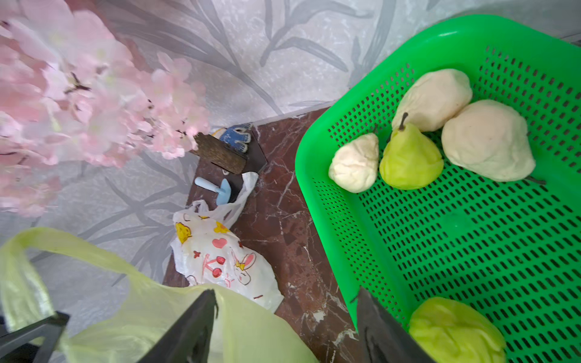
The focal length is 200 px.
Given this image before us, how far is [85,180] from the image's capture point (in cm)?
56.3

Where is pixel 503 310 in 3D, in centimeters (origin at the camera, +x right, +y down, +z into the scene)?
(22.6, 12.3, 20.9)

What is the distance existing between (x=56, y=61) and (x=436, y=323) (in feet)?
1.28

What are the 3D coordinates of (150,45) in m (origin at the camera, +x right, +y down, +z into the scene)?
(-0.281, -0.271, 0.430)

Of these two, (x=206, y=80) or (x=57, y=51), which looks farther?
(x=206, y=80)

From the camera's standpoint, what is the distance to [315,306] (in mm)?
331

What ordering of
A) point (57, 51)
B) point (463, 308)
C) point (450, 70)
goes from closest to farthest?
point (57, 51)
point (463, 308)
point (450, 70)

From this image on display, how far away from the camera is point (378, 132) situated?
1.085 ft

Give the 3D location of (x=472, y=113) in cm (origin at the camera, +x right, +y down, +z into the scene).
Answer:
(20.2, -6.9, 21.8)

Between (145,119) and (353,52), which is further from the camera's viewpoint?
(353,52)

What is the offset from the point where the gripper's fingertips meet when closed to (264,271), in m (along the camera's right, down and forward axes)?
(-0.036, 0.104, 0.285)

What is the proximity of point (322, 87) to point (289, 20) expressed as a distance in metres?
0.14

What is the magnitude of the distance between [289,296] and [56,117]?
0.37 meters

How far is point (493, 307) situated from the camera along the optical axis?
21.1cm

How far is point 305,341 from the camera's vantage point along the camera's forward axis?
325mm

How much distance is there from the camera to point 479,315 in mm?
190

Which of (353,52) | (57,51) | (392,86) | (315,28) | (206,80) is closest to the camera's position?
(57,51)

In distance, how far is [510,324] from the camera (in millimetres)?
202

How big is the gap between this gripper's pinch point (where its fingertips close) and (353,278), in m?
0.15

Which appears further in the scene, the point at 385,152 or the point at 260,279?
the point at 260,279

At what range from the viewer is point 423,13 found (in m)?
0.27

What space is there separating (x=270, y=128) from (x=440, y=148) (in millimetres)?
371

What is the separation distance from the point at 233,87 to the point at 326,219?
399 mm

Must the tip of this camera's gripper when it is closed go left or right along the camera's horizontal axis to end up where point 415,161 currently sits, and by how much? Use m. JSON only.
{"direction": "right", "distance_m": 0.158}

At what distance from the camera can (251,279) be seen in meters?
0.38

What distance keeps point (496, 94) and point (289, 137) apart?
34.1cm

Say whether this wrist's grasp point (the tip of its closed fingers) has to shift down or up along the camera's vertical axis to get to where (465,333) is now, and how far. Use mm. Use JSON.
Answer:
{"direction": "down", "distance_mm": 72}
